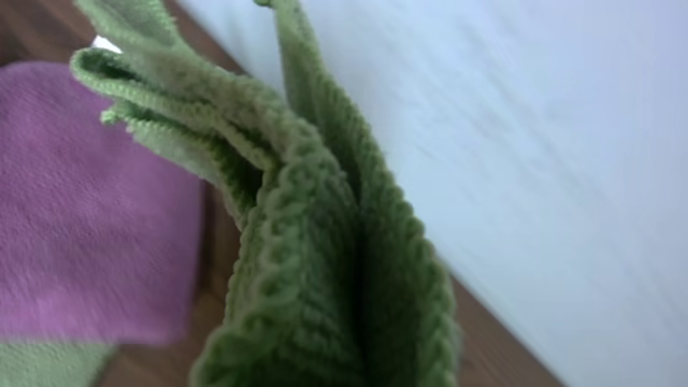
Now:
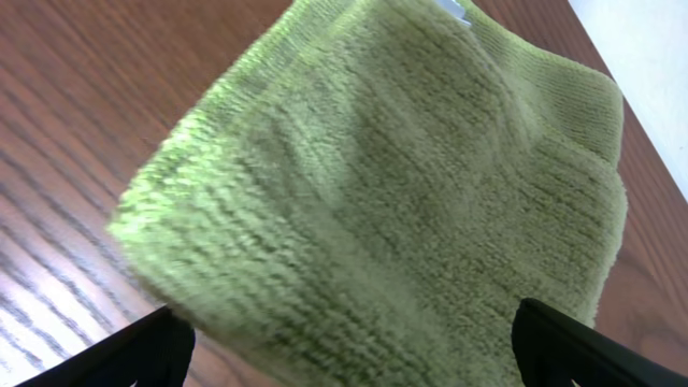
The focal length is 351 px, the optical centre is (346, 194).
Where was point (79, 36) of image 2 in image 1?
out of view
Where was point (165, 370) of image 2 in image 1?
on the gripper
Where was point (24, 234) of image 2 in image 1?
out of view
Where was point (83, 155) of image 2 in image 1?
out of view
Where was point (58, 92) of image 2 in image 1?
out of view
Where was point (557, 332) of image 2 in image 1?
on the gripper
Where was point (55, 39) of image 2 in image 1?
out of view
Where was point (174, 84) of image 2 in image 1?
out of view
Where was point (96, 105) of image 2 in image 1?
out of view
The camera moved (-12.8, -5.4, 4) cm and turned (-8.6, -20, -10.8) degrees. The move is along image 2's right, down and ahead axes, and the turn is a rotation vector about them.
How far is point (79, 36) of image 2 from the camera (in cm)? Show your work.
In image 1: out of view, so can't triangulate
Depth by eye: about 14.9 cm
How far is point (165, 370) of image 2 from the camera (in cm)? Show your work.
In image 1: it moves with the camera, so can't triangulate
Depth by eye: about 8.5 cm
